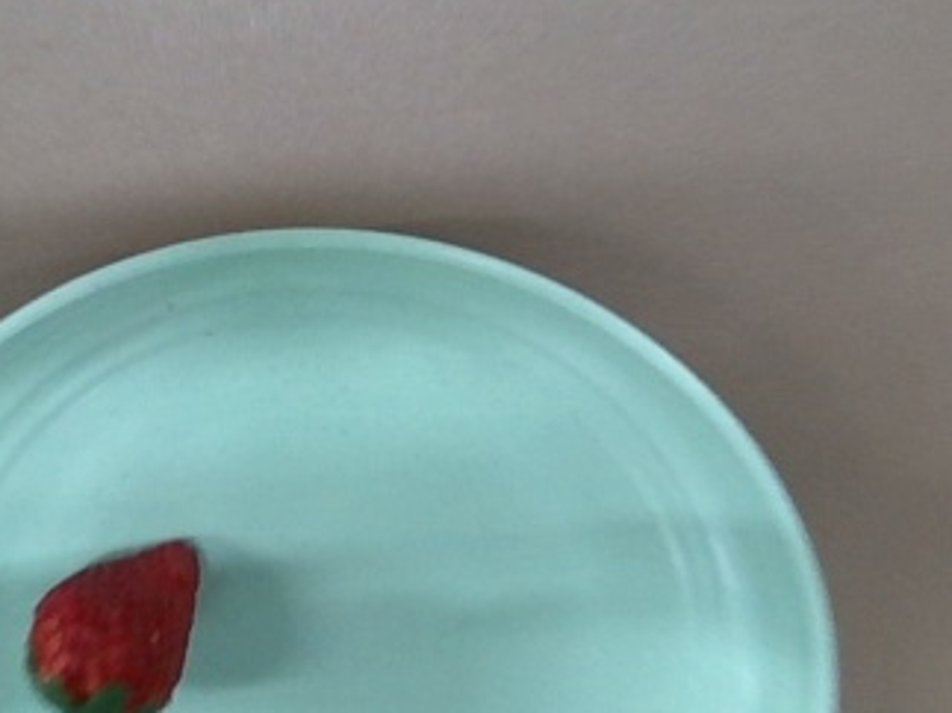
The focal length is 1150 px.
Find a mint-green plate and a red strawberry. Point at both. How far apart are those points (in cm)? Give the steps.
Mint-green plate: at (508, 558), depth ≈ 23.2 cm
Red strawberry: at (107, 643), depth ≈ 20.5 cm
Gap in the image plane ≈ 7.7 cm
Depth gap = 23.2 - 20.5 = 2.7 cm
Total distance = √(gap in the image plane² + depth gap²) = √(7.7² + 2.7²) = 8.2 cm
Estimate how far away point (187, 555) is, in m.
0.23
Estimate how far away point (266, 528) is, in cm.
23.1
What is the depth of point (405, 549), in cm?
23.2
